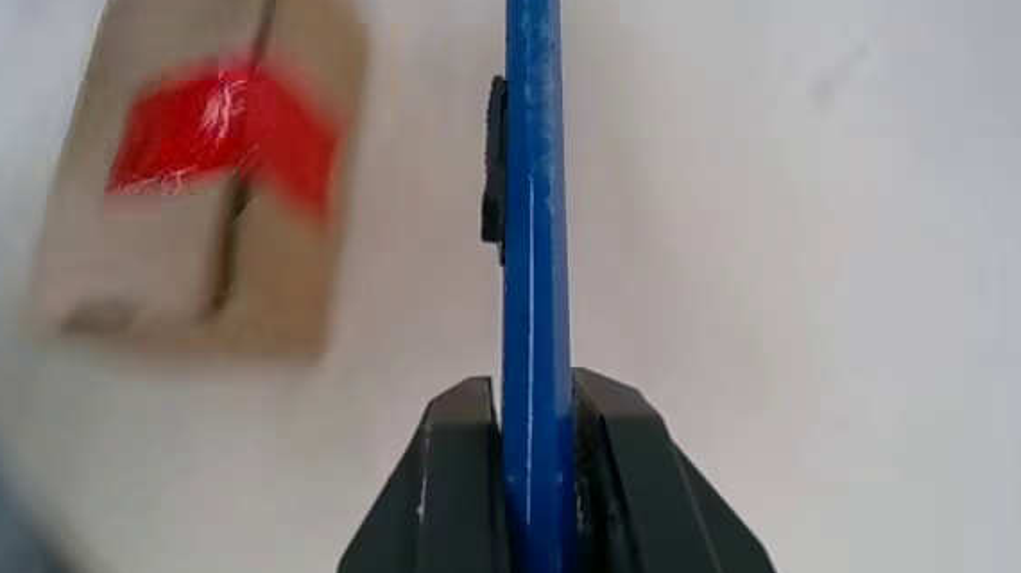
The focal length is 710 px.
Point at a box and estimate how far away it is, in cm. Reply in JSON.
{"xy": [192, 222], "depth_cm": 22.7}
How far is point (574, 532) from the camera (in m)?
0.070
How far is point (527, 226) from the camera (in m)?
0.088
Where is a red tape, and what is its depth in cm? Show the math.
Location: (224, 119)
Opposite edges: (128, 122), (337, 144)
Span in the image = √((337 - 128)² + (144 - 122)²) = 210 px
Real span ≈ 7.4 cm
Depth = focal length · real span / span in the image = 710 · 7.4 / 210 = 25.0 cm
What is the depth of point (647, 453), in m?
0.072
